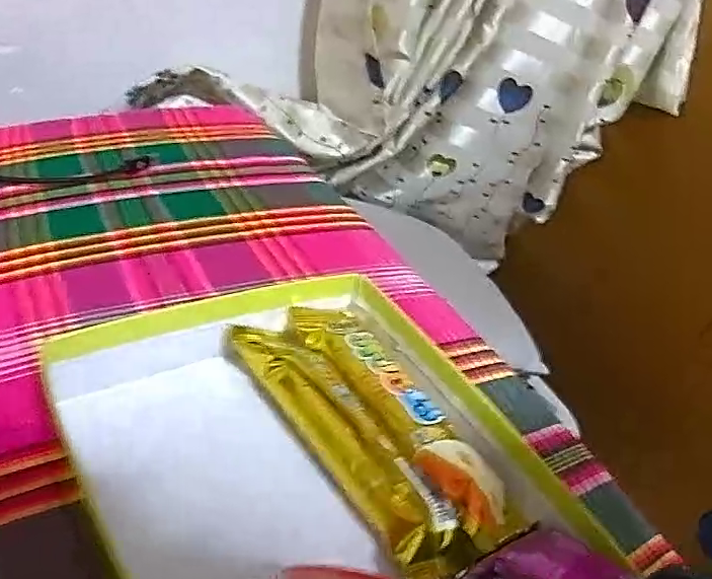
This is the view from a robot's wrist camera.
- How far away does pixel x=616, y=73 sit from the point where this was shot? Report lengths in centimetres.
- 79.7 cm.
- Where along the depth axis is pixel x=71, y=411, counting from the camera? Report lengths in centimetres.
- 22.4 cm.
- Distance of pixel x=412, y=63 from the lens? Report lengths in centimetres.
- 71.1 cm.
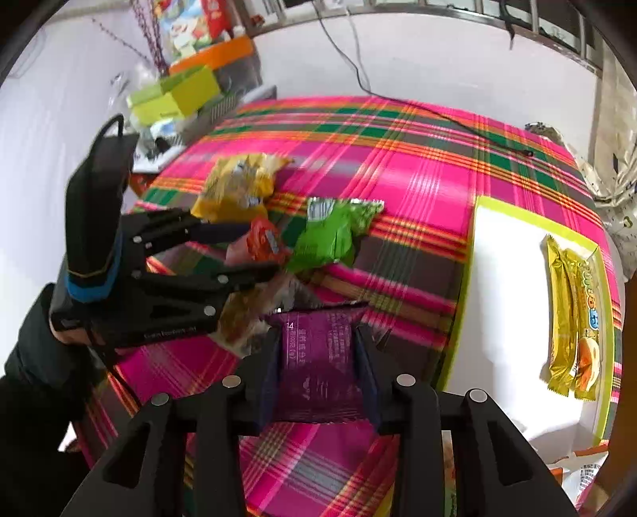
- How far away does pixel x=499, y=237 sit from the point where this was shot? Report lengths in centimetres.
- 17.4 cm.
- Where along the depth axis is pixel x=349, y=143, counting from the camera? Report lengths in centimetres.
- 30.2 cm.
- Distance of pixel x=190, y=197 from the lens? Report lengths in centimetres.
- 31.9 cm.
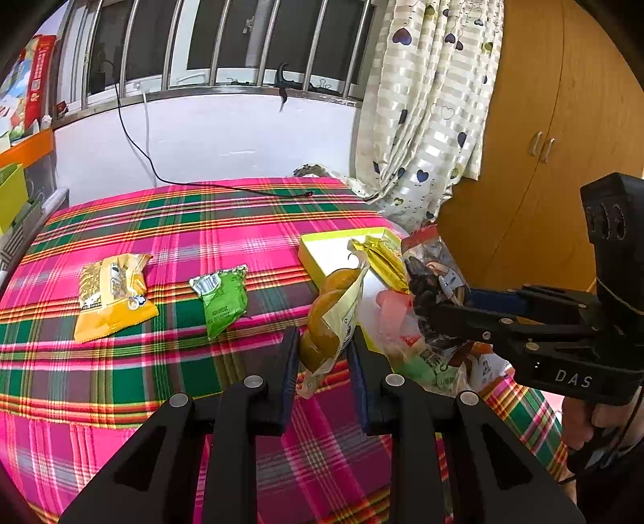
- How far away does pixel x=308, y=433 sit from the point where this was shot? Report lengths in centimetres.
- 17.1 cm.
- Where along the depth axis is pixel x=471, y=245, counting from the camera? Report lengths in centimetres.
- 89.2 cm.
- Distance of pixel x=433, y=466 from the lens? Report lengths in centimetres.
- 4.1 cm.
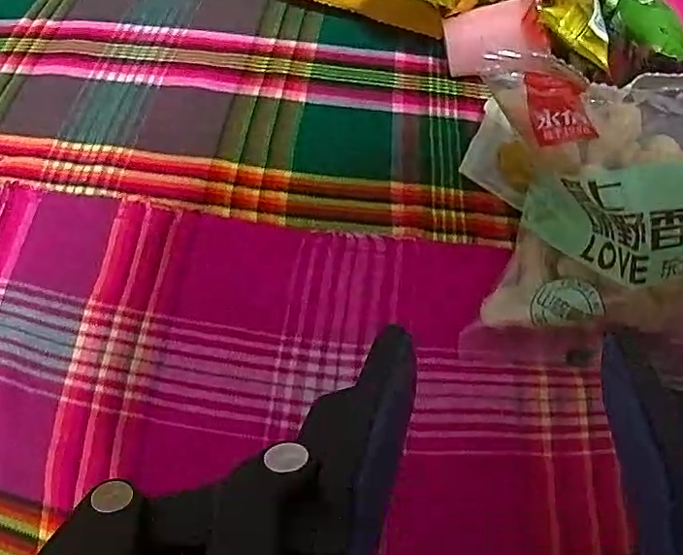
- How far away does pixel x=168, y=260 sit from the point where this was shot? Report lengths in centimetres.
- 19.2 cm.
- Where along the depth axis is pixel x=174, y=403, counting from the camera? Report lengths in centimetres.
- 16.8 cm.
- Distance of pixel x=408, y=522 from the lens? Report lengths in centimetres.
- 15.3 cm.
